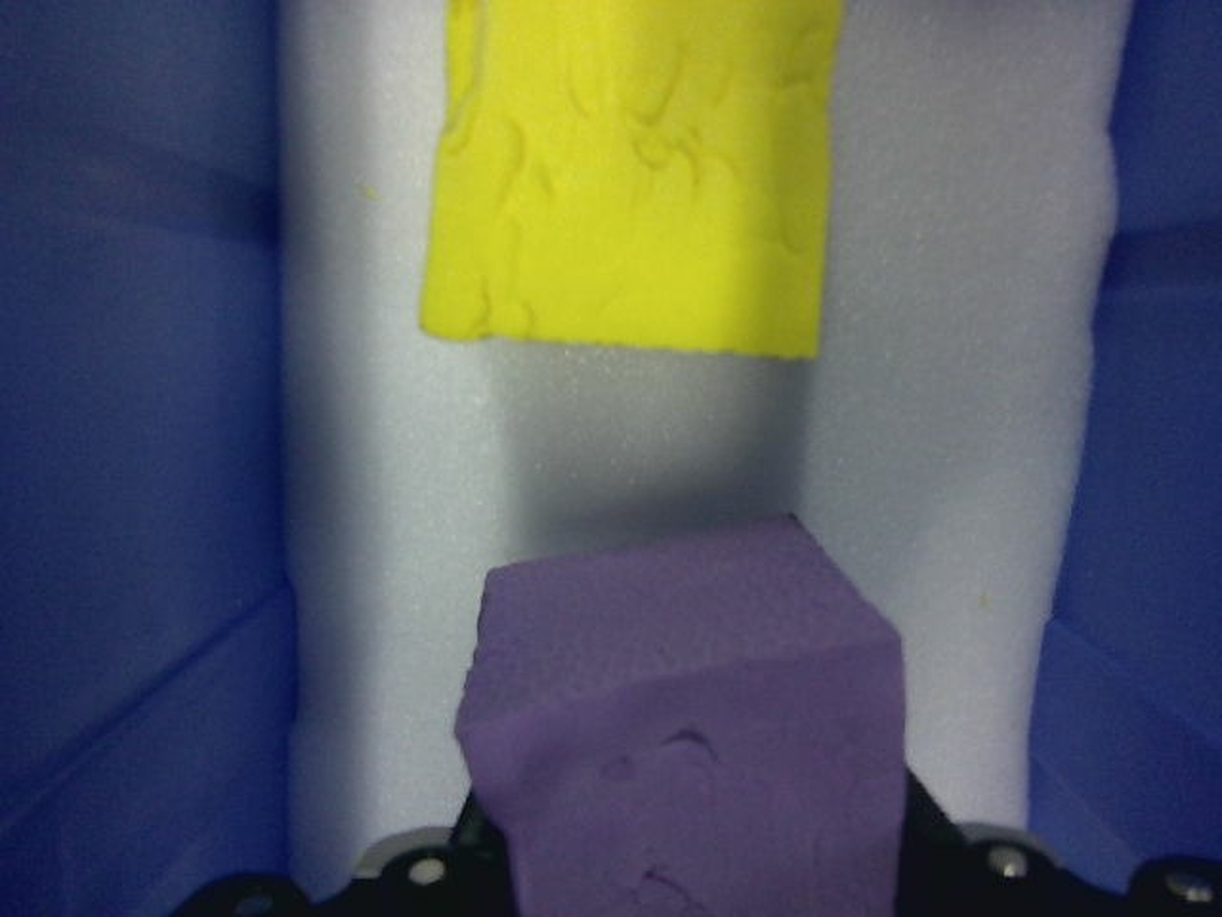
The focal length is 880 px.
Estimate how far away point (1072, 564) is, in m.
0.196
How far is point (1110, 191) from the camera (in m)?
0.187
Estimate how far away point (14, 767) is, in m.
0.118
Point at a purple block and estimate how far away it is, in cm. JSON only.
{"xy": [680, 715], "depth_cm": 10.7}
